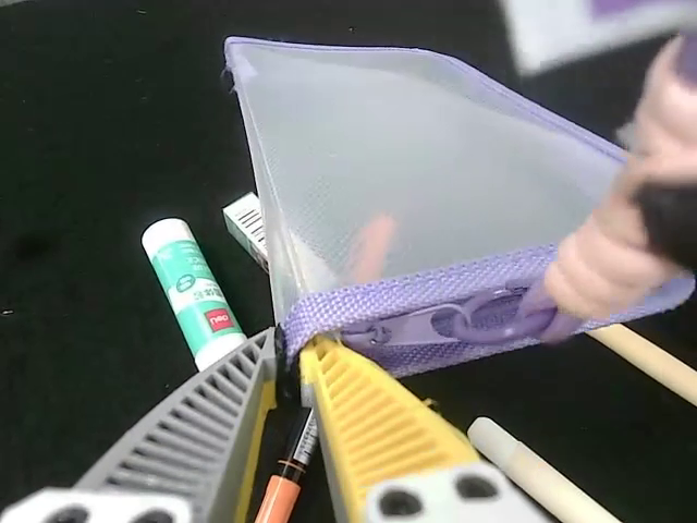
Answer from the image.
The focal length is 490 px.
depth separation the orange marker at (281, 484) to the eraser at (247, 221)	42 millimetres
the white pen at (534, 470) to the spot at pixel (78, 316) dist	183 millimetres
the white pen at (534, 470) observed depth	172 millimetres
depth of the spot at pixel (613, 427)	185 millimetres
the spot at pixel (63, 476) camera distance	170 millimetres
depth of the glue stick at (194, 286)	187 millimetres
